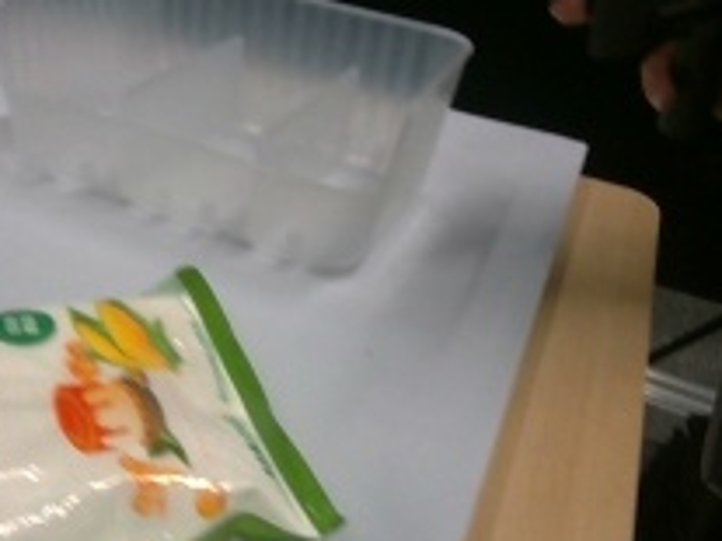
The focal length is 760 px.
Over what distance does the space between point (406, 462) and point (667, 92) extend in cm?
22.2

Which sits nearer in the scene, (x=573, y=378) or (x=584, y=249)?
(x=573, y=378)

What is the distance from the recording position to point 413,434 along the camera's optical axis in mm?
296

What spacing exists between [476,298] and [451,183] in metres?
0.126

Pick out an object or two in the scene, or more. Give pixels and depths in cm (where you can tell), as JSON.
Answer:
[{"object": "clear plastic tray", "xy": [224, 99]}, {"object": "table", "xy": [538, 500], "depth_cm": 30.4}]

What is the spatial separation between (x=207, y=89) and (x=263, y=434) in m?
0.253

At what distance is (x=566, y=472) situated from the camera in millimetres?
321

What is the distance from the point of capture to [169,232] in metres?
0.386

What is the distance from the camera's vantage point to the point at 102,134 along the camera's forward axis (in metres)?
0.375

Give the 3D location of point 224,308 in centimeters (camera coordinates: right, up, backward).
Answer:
(-6.3, -1.8, -34.1)

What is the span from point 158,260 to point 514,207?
22.1 cm

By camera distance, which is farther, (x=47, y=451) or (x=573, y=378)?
(x=573, y=378)

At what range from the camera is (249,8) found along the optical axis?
1.522 ft

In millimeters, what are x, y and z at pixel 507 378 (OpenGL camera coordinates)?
(62, -47, -335)

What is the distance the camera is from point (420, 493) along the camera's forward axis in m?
0.272

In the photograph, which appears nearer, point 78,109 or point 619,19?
point 619,19

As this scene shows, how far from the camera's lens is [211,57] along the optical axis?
44.0cm

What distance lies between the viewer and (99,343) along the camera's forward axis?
0.893ft
